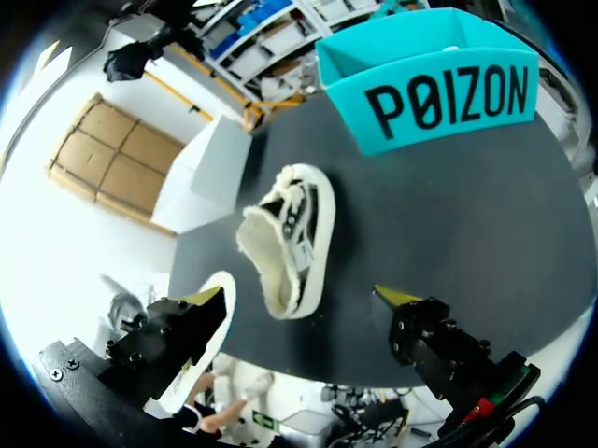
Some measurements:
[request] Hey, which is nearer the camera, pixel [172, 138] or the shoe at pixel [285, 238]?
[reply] the shoe at pixel [285, 238]
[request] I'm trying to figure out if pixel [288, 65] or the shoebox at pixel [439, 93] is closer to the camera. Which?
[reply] the shoebox at pixel [439, 93]
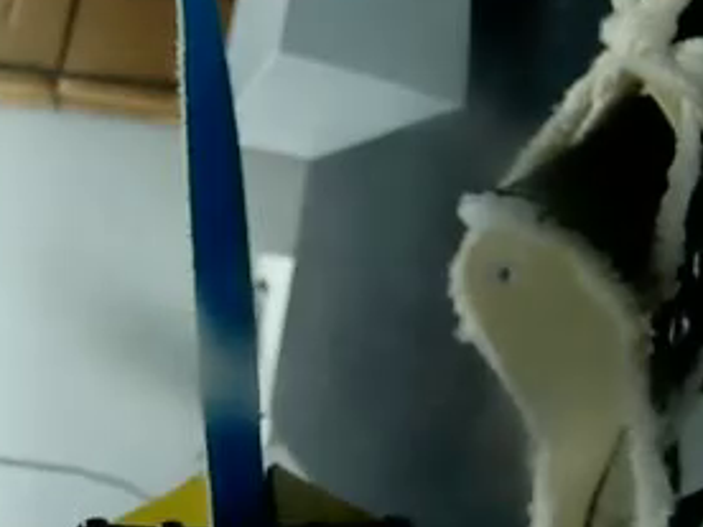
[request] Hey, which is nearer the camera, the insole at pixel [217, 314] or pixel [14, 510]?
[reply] the insole at pixel [217, 314]
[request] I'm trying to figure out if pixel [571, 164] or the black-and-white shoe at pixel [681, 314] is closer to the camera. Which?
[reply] the black-and-white shoe at pixel [681, 314]
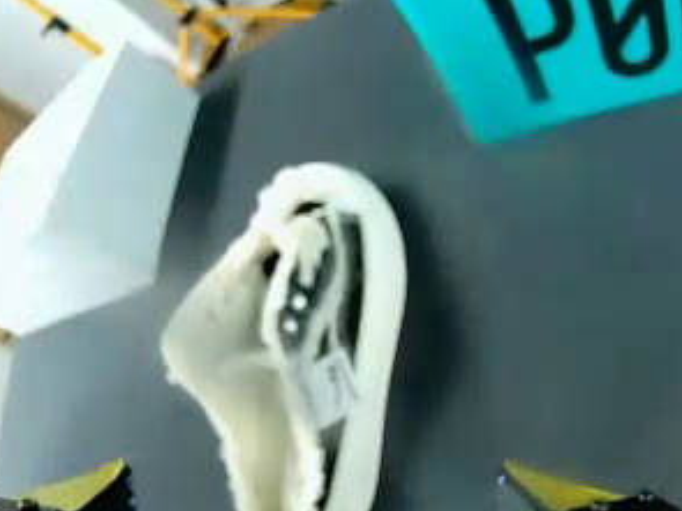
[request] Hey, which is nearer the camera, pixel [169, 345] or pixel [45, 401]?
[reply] pixel [169, 345]
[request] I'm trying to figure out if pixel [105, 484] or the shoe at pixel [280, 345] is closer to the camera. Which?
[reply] pixel [105, 484]
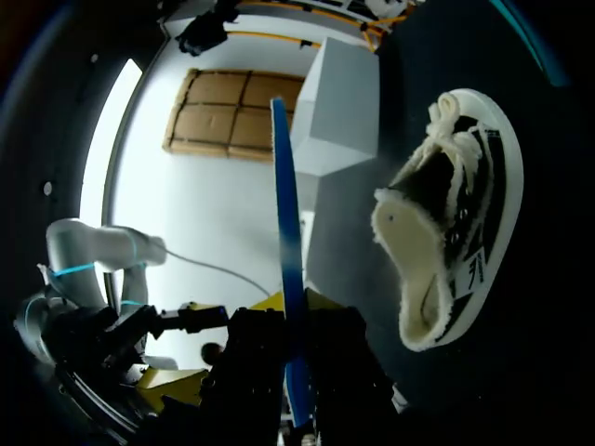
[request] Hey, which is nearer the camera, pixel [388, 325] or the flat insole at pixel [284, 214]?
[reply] the flat insole at pixel [284, 214]
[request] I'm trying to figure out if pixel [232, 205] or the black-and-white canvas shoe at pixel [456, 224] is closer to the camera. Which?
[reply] the black-and-white canvas shoe at pixel [456, 224]
